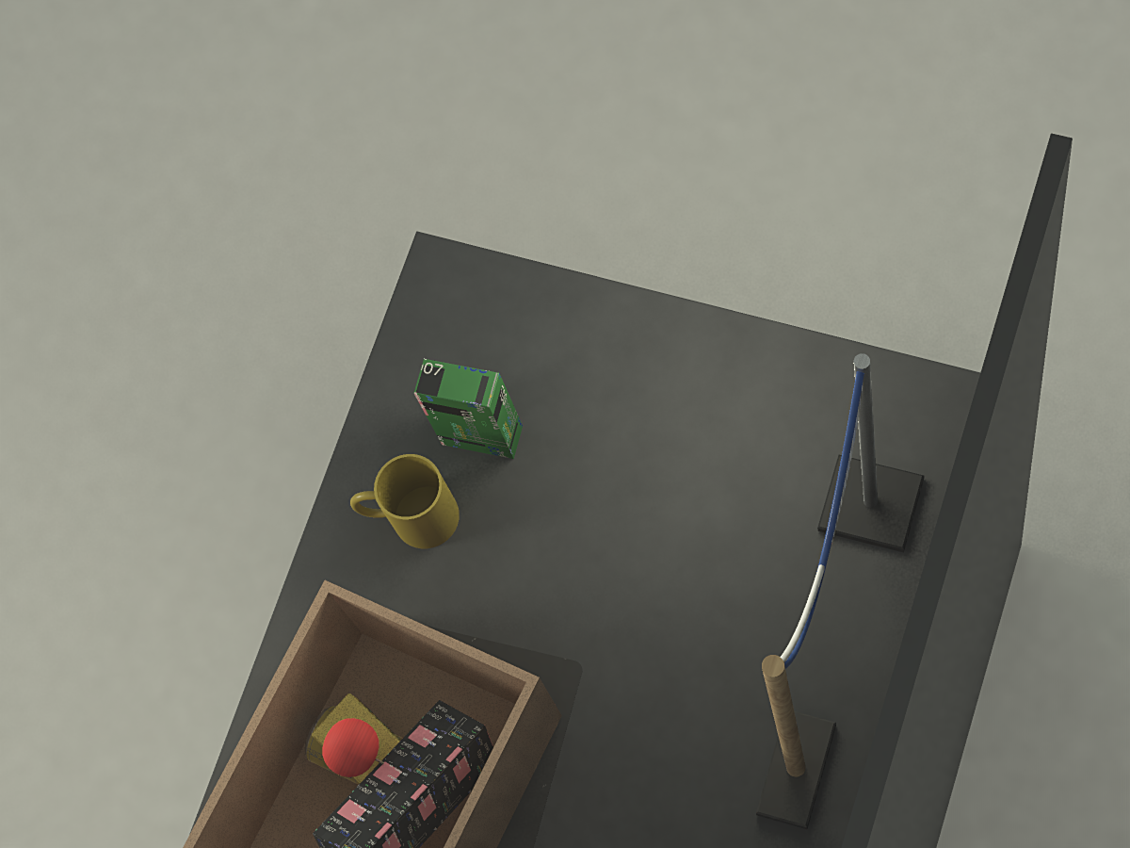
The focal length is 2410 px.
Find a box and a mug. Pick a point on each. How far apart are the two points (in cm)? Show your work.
Box: pixel (469, 408), depth ≈ 265.2 cm
Mug: pixel (412, 501), depth ≈ 278.3 cm
Difference across the image ≈ 12.8 cm
Depth difference = 278.3 − 265.2 = 13.1 cm
Straight-line distance = √(difference across the image² + depth difference²) = √(12.8² + 13.1²) = 18.3 cm
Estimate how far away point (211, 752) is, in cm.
337.2
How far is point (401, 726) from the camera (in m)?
2.692
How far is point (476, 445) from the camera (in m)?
2.774
